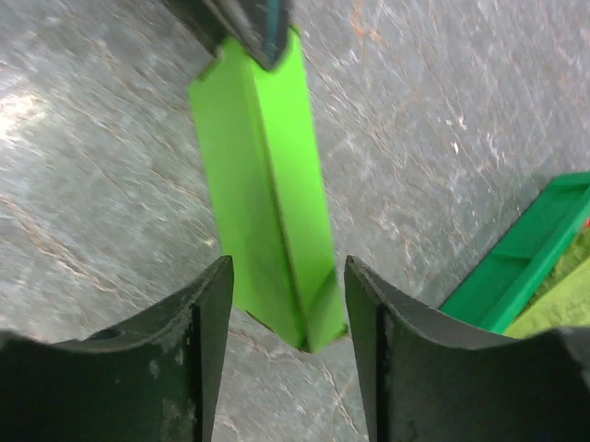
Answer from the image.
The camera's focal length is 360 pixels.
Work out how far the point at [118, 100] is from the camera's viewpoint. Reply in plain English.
The distance from the camera to the point at [118, 100] comes out to 17.9 centimetres.
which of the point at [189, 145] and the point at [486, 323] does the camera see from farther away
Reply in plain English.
Of the point at [189, 145] and the point at [486, 323], the one sitting further away is the point at [486, 323].
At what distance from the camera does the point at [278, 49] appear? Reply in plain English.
By my estimate, the point at [278, 49] is 12.2 centimetres from the camera.
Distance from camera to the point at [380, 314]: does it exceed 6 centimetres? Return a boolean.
true
